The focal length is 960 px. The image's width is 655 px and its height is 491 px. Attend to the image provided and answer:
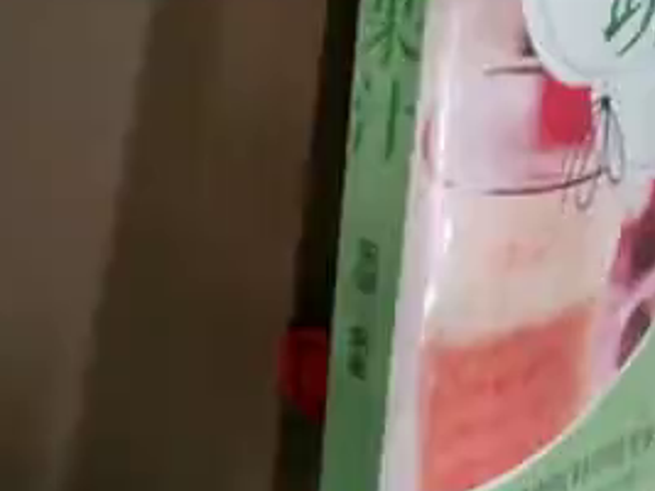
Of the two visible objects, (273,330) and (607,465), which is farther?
(607,465)

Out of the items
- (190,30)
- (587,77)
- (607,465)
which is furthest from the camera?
(607,465)

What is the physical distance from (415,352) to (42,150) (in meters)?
0.058

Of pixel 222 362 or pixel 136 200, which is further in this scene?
pixel 222 362

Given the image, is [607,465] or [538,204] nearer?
[538,204]

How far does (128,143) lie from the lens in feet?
0.416

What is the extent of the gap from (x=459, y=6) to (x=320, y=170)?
0.036m

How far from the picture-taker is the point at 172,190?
0.134 meters

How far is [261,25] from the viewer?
0.133 metres

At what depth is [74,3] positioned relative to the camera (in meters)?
0.116

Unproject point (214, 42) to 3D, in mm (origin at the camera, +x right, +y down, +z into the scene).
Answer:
(-15, -27, 129)

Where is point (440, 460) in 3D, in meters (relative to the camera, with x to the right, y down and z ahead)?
(0.018, 0.034, 0.148)

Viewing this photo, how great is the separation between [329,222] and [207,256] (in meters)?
0.023

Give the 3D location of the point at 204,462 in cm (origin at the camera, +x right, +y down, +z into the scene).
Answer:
(-1.9, 3.5, 15.7)

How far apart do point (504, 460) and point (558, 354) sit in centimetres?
2.0

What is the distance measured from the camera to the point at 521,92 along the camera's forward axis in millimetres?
138

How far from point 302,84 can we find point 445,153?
0.080 ft

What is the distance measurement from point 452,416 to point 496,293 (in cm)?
2.0

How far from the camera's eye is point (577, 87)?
0.147 metres

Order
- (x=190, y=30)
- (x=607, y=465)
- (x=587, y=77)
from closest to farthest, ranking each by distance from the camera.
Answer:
1. (x=190, y=30)
2. (x=587, y=77)
3. (x=607, y=465)

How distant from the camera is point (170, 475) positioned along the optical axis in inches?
6.03

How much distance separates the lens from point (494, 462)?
158 mm

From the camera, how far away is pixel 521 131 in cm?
14.1
